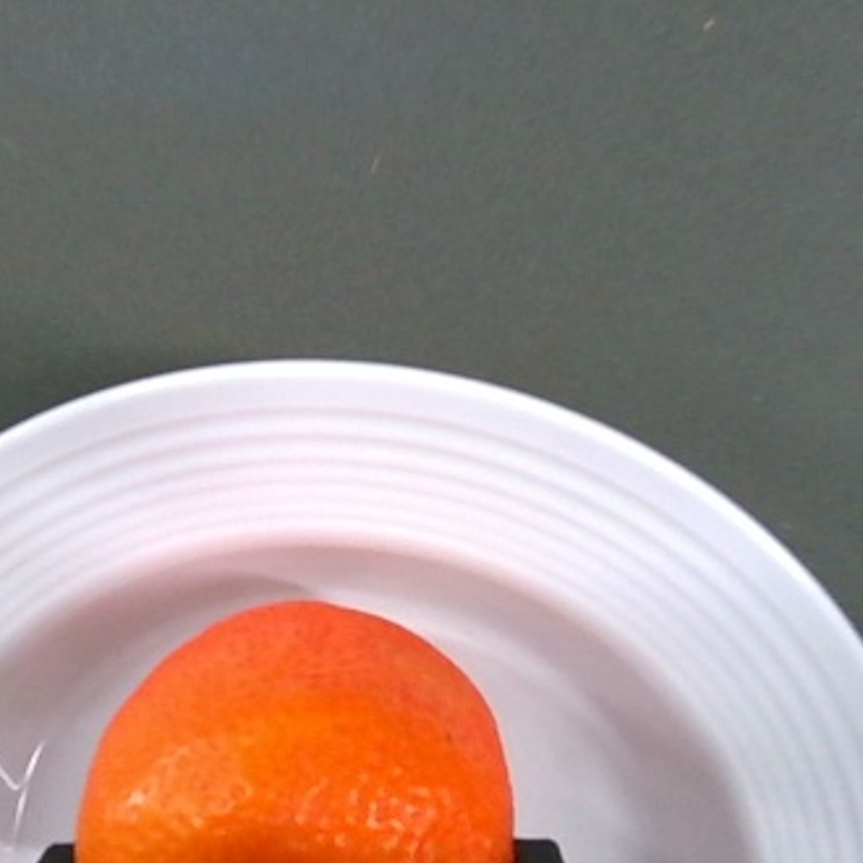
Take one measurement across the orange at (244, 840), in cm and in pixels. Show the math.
Physical size ≈ 5.9 cm
Edge pixels: (77, 840), (511, 840)
Apparent size = 511 - 77 = 434 px
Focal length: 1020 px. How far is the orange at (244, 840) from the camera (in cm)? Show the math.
Depth = focal length × physical size / apparent size = 1020 × 5.9 / 434 = 13.9 cm
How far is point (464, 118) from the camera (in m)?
0.17
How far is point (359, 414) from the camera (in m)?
0.16
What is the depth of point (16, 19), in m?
0.17
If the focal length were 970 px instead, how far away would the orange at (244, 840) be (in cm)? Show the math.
Depth = focal length × physical size / apparent size = 970 × 5.9 / 434 = 13.2 cm
